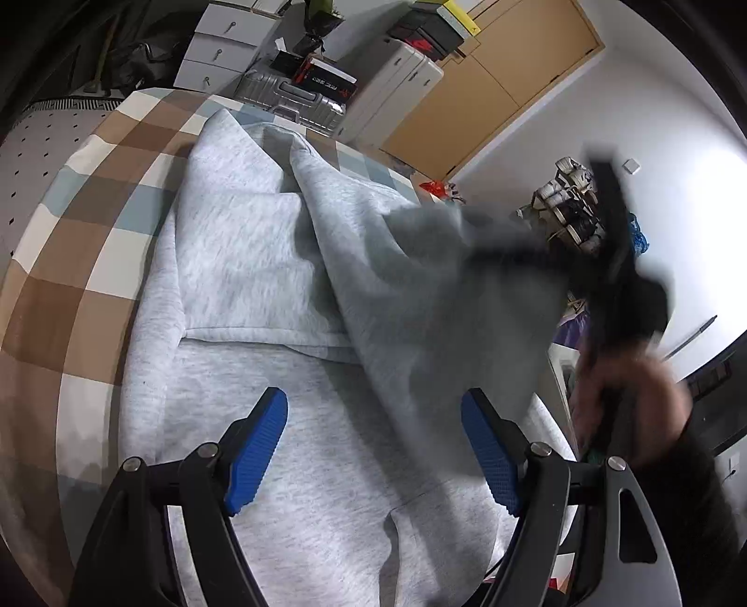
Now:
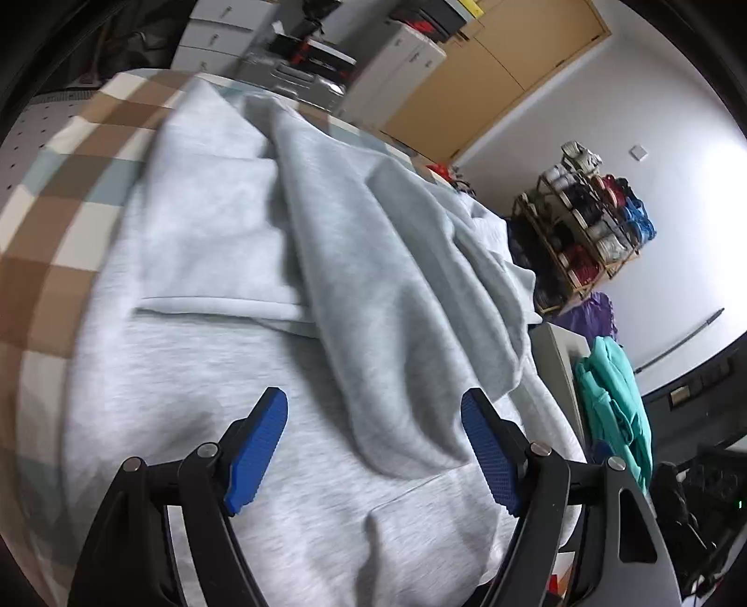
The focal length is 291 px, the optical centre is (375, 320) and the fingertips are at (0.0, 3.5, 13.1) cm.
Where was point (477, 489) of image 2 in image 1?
[480, 490]
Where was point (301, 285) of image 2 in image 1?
[336, 315]
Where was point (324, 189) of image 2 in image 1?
[349, 226]
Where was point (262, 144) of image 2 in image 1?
[281, 177]
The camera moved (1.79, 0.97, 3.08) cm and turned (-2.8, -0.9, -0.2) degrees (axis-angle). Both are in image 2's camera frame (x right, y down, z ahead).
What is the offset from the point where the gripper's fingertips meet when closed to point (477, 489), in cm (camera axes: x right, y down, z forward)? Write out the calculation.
Match in image 1: (480, 490)
Lens distortion: too large to triangulate
Estimated depth ≈ 23.4 cm
Right of the camera ≈ 9.9 cm
Down from the camera ≈ 16.3 cm
Offset = (right, down, depth) - fingertips = (9.9, 16.3, 23.4) - (0.0, 3.5, 13.1) = (9.9, 12.8, 10.3) cm
Between the fingers? no
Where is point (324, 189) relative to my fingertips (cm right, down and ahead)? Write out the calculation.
Match in image 1: (349, 226)
Lens distortion: too large to triangulate
Estimated depth ≈ 21.3 cm
Right of the camera ≈ -4.1 cm
Down from the camera ≈ -10.4 cm
Offset = (right, down, depth) - fingertips = (-4.1, -10.4, 21.3) - (0.0, 3.5, 13.1) = (-4.1, -13.9, 8.2) cm
Between the fingers? no
